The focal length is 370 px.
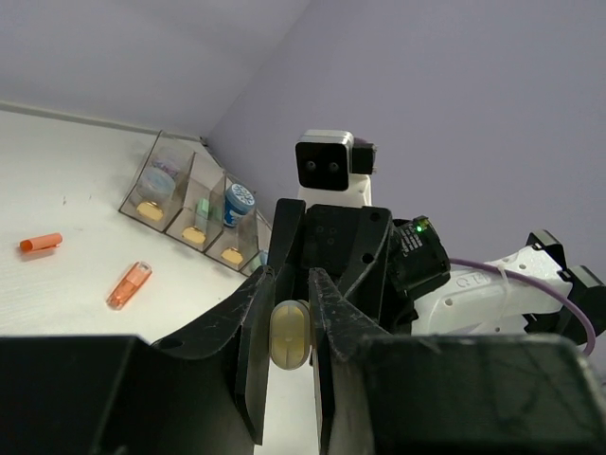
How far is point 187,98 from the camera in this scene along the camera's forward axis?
857 mm

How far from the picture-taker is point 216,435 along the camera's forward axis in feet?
0.186

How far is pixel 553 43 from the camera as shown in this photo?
65.8 centimetres

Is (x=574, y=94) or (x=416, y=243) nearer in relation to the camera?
(x=416, y=243)

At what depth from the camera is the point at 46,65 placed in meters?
0.591

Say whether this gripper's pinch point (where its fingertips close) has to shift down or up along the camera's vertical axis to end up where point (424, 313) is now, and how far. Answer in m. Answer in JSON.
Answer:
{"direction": "down", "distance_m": 0.064}

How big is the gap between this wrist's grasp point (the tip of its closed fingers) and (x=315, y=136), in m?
0.157

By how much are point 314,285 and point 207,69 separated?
836 mm

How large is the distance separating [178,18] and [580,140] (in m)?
0.763

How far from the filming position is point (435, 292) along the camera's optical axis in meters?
0.375

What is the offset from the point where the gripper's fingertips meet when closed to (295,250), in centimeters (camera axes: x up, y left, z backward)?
(0.4, 0.1, -10.8)

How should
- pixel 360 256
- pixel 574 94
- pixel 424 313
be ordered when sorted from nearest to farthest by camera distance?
pixel 360 256
pixel 424 313
pixel 574 94

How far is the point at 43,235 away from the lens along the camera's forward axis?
45.9 cm

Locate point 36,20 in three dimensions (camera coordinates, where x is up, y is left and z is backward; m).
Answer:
(0.306, 0.389, -0.530)

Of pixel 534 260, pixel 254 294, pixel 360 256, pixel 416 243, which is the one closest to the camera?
pixel 254 294

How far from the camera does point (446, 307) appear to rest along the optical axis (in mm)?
372

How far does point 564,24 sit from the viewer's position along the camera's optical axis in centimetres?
64.7

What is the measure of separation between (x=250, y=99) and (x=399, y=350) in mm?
1002

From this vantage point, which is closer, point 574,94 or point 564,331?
point 564,331

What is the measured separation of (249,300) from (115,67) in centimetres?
73.3

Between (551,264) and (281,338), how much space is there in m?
0.387

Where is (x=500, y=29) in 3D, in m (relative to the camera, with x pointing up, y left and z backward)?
(0.383, -0.368, -0.692)

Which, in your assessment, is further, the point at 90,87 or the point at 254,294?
the point at 90,87

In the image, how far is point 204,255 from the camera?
0.655 m

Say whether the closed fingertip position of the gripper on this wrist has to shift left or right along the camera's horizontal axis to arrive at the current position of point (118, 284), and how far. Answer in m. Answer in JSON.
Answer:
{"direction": "left", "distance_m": 0.238}

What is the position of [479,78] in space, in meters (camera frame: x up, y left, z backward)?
(0.302, -0.340, -0.717)

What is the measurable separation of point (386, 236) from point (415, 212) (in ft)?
1.901
